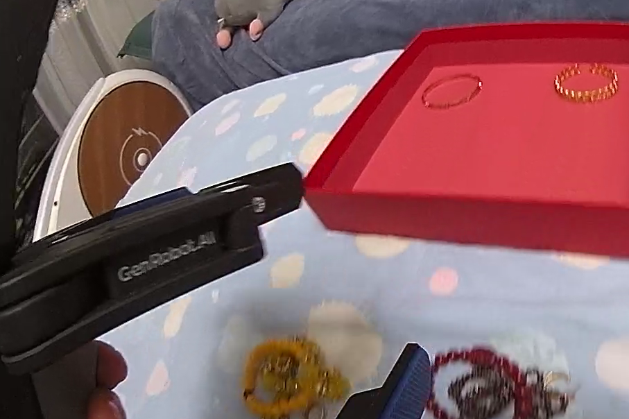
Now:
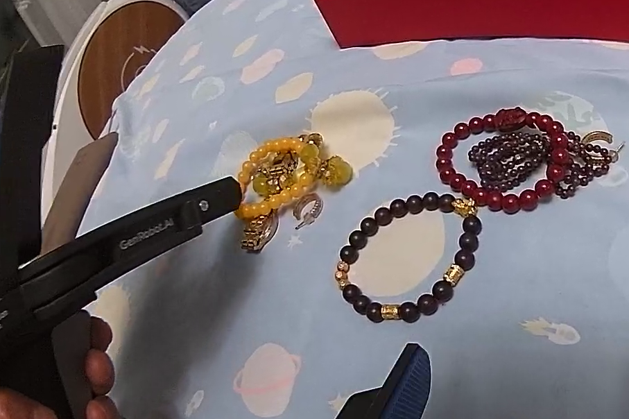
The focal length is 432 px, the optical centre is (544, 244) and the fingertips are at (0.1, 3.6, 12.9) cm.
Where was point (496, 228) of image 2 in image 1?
out of view
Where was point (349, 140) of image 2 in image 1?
[343, 351]
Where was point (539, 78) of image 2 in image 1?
[508, 314]
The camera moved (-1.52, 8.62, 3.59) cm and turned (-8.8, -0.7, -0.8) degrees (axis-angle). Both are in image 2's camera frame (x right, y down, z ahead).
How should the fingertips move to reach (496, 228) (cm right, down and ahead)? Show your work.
In image 1: out of view, so can't triangulate
Depth ≈ 18.0 cm
Right of the camera = (x - centre x) · depth / focal length = (496 - 544) · 18.0 / 432 = -2.0 cm
Down from the camera = (y - centre y) · depth / focal length = (228 - 244) · 18.0 / 432 = -0.7 cm
From the fingertips = (right, down, depth) - fingertips = (-2.0, -0.7, 18.0) - (0.1, 3.6, 12.9) = (-2.1, -4.3, 5.1) cm
Would closing now pinch that exact spot? no
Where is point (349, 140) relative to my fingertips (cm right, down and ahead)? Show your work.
In image 1: (343, 351)
Lens distortion: too large to triangulate
Depth ≈ 22.0 cm
Right of the camera ≈ -11.0 cm
Down from the camera ≈ -5.9 cm
From the fingertips = (right, down, depth) - fingertips = (-11.0, -5.9, 22.0) - (0.1, 3.6, 12.9) = (-11.1, -9.5, 9.1) cm
Would closing now pinch that exact spot? no
